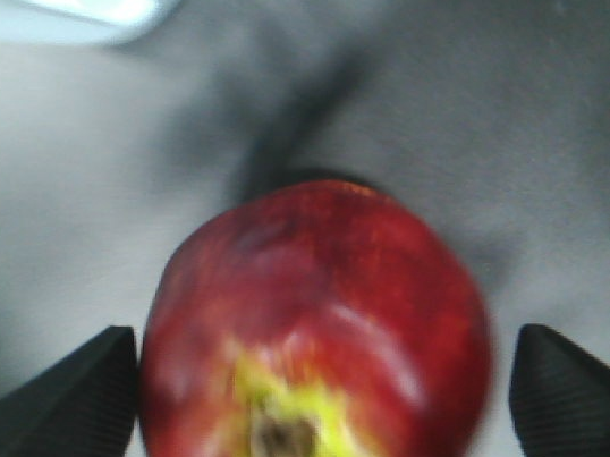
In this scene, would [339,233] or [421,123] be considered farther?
[421,123]

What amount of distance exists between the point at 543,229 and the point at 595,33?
5.4 centimetres

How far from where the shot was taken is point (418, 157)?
16.0 centimetres

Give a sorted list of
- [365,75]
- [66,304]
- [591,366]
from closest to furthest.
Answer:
[591,366] → [365,75] → [66,304]

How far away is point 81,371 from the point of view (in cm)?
9.7

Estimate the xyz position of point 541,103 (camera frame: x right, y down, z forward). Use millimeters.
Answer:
(65, -34, 154)

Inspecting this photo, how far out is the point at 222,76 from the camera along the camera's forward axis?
161 millimetres

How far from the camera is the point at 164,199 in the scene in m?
0.171

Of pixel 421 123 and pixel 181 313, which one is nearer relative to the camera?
pixel 181 313

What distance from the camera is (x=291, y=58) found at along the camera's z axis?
0.518ft

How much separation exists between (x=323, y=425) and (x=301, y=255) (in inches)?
1.21

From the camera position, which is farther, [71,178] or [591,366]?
[71,178]

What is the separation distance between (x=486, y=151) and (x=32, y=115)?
13.2cm

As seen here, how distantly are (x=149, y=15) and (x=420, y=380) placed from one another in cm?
11.9

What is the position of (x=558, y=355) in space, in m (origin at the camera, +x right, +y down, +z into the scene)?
(0.046, 0.023, 0.101)

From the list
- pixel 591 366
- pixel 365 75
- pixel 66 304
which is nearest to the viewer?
pixel 591 366

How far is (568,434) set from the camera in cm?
9.6

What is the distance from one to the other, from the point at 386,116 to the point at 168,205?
69mm

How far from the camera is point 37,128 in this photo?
17.1cm

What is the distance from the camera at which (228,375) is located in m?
0.102

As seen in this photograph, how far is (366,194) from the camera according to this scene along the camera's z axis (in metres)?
0.131

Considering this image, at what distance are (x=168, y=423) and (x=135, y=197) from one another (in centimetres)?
8.4

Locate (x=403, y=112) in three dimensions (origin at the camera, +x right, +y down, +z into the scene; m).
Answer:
(0.028, -0.033, 0.158)
